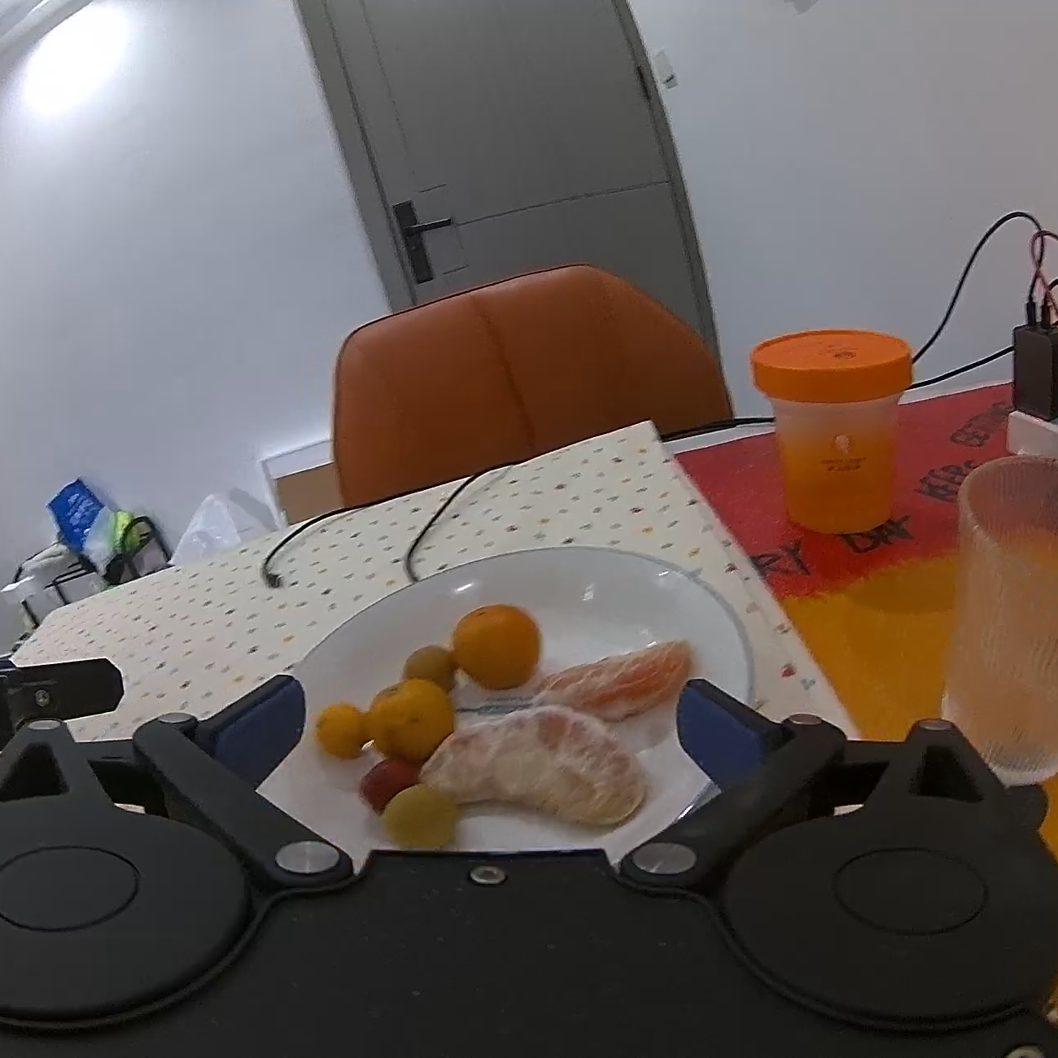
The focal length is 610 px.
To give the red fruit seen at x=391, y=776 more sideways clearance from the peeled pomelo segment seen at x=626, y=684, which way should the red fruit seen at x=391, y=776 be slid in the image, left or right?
left
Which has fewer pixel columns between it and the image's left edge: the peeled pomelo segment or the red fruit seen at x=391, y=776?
the red fruit
